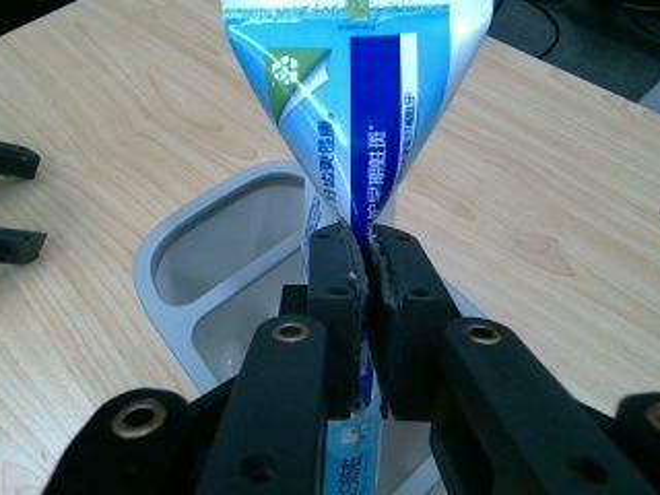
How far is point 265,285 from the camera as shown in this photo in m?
0.152

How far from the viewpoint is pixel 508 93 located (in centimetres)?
35.2

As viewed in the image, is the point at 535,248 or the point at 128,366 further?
the point at 535,248

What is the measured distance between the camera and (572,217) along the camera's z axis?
28.9cm

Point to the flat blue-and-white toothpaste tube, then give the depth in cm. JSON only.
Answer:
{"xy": [353, 114], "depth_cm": 8.1}

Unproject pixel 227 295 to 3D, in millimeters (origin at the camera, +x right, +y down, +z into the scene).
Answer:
(-32, 15, 138)

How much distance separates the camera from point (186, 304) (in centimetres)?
14.9

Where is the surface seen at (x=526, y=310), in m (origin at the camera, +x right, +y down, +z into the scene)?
(0.112, 0.036, 0.256)

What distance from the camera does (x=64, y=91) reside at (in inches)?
14.04

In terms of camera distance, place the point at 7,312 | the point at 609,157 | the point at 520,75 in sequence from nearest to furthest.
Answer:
the point at 7,312, the point at 609,157, the point at 520,75

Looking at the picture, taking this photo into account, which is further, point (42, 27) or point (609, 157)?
point (42, 27)

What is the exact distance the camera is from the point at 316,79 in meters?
0.080

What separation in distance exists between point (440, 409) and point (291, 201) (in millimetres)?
112

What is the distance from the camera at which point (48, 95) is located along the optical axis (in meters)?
0.355

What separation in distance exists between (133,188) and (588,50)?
60.61 inches

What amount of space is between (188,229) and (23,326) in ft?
0.540

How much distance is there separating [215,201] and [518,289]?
188 millimetres

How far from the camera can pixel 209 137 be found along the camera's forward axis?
32.8 centimetres
